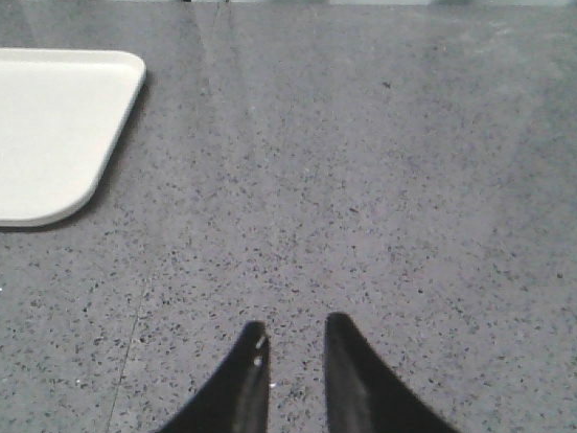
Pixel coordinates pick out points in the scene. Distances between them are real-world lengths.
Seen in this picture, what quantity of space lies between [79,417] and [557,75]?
468 millimetres

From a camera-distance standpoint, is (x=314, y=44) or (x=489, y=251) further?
(x=314, y=44)

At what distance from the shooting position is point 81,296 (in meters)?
0.280

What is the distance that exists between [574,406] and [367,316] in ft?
0.335

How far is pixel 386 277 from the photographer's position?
0.292 meters

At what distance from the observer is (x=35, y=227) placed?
31.9 centimetres

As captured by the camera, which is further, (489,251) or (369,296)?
(489,251)

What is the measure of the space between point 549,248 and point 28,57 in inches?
17.59

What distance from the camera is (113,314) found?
0.272 m

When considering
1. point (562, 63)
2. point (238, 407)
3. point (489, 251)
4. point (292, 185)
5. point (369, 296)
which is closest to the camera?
point (238, 407)

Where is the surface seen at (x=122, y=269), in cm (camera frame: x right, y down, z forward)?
(-9.4, 3.0, 29.5)

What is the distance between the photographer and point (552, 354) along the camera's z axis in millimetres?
257

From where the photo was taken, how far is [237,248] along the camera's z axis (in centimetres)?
30.7

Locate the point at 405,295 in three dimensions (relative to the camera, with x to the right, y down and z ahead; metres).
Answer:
(0.064, 0.043, 0.283)

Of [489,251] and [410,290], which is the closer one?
[410,290]

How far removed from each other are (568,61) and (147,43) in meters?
0.405

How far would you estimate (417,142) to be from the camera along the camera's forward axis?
391 mm

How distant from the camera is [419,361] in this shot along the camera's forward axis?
25.3 cm

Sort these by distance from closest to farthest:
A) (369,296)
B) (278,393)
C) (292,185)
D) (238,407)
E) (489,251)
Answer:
(238,407) < (278,393) < (369,296) < (489,251) < (292,185)

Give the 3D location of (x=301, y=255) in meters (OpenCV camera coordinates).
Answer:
(0.008, 0.023, 0.304)

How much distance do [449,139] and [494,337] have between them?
178 mm

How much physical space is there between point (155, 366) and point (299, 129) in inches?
8.64

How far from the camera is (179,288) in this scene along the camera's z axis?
0.936ft
